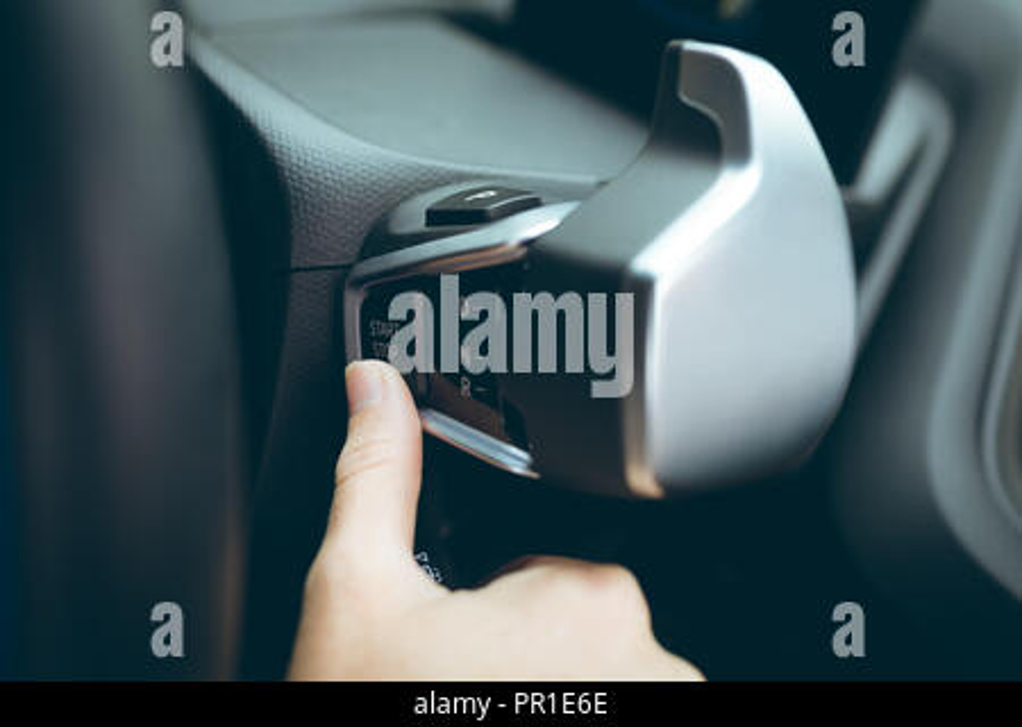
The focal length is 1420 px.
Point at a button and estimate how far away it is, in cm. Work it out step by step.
Location: (480, 205)
Edges: (428, 214), (539, 198)
Size in the image = √((539 - 428)² + (214 - 198)²) = 112 px
Physical size ≈ 3.4 cm
Depth = focal length · physical size / size in the image = 1420 · 3.4 / 112 = 43.1 cm
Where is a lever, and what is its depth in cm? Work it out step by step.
Location: (668, 296)
Edges: (459, 446), (832, 178)
Size in the image = √((832 - 459)² + (446 - 178)²) = 459 px
Physical size ≈ 12.0 cm
Depth = focal length · physical size / size in the image = 1420 · 12.0 / 459 = 37.1 cm
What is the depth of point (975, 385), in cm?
51.5
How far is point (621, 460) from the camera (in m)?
0.368
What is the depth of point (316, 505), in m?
0.476
